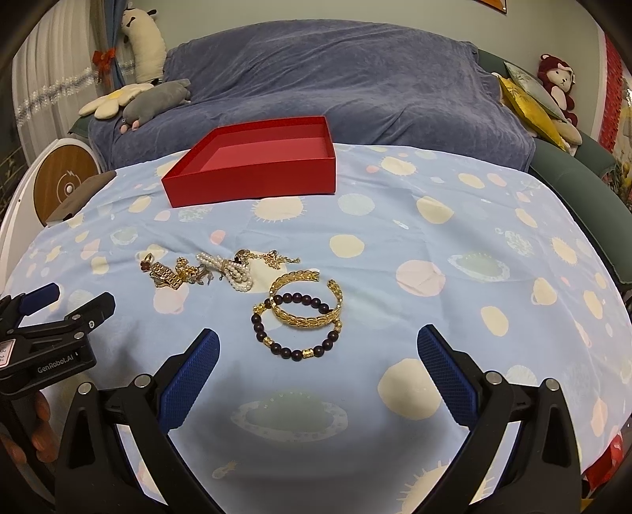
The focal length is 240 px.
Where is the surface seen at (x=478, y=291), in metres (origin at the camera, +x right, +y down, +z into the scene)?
(0.154, 0.033, 0.193)

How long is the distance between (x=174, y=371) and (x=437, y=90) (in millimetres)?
1368

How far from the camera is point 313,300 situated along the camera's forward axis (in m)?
0.194

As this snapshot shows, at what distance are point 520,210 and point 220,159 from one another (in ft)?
1.799

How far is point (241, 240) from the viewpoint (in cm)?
24.5

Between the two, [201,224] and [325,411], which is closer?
[325,411]

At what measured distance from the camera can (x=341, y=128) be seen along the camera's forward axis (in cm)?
78.6

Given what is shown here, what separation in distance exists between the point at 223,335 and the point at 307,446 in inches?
4.12

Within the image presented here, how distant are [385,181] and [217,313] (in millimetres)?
271

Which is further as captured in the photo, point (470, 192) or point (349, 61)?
point (349, 61)

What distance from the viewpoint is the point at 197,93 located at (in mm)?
1090

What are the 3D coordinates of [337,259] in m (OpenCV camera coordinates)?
(0.020, 0.003, 0.229)

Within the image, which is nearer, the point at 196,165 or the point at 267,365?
the point at 267,365

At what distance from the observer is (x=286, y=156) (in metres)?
0.401

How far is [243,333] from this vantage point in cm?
17.6

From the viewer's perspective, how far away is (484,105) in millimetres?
826

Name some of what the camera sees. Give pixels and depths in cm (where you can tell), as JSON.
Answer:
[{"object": "gold watch", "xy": [168, 275], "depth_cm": 20.9}, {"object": "dark bead bracelet", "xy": [296, 336]}, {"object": "gold chain", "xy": [273, 259]}, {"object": "empty red box", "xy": [253, 182], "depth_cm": 29.1}, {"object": "red flower", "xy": [146, 264], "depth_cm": 22.2}]

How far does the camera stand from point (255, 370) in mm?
155
